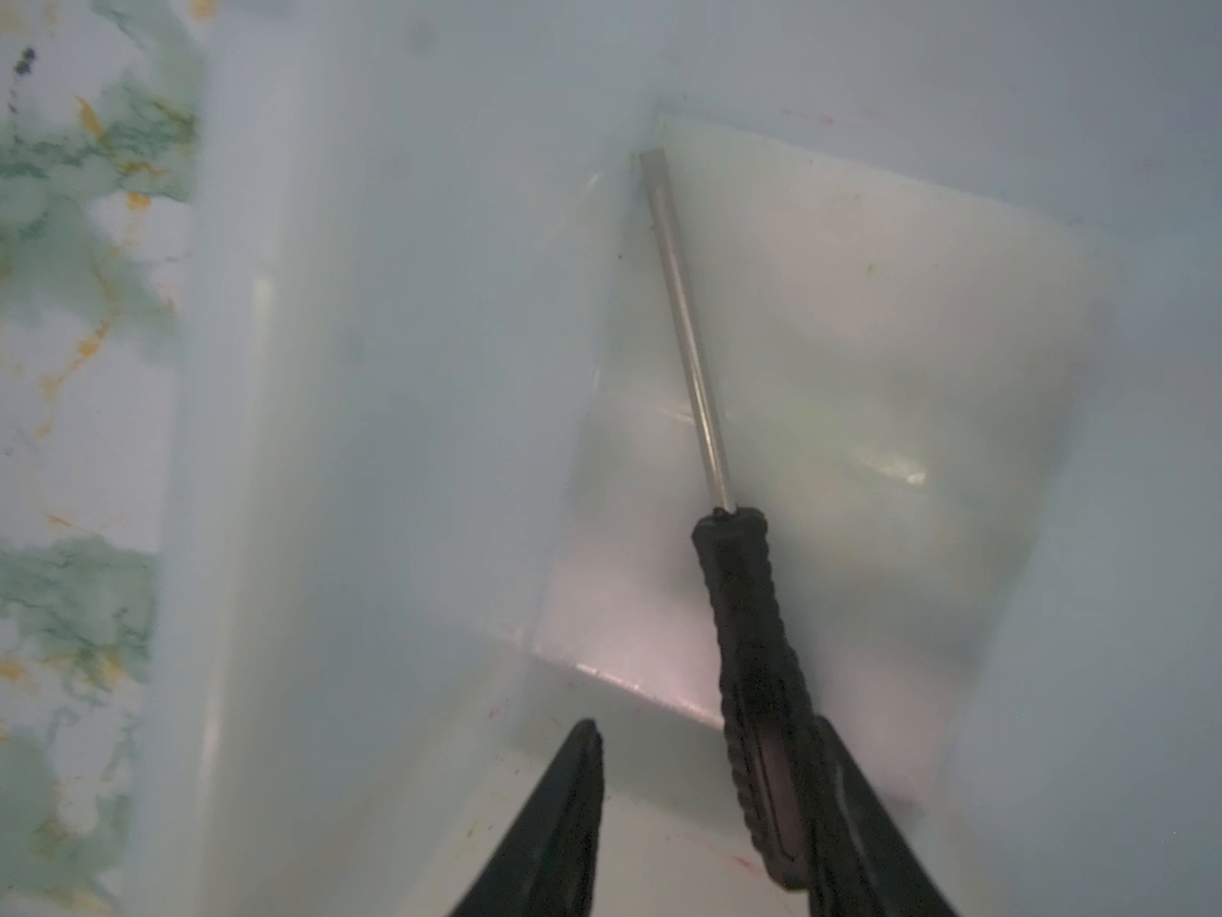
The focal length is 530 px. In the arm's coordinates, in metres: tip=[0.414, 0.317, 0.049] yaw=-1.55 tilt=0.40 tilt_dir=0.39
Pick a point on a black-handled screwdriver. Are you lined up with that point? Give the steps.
Black-handled screwdriver: at (747, 641)
Spot straight below the gripper: (693, 660)
Gap right in the image ~ 0.012 m
Gap up in the image ~ 0.012 m
Image right, in the arm's axes = (cos(yaw), sin(yaw)) = (cos(-1.55), sin(-1.55)) = (0.021, -1.000)
Image up, in the arm's axes = (-sin(yaw), cos(yaw)) = (1.000, 0.021)
Move = gap right * image right + gap up * image up = 0.012 * (0.021, -1.000) + 0.012 * (1.000, 0.021) = (0.012, -0.012) m
New position = tip + move = (0.414, 0.317) + (0.012, -0.012) = (0.426, 0.305) m
Length of the move = sqrt(0.012**2 + (-0.012)**2) = 0.017 m
Lined up (within 0.02 m)? 0.017 < 0.02, so yes
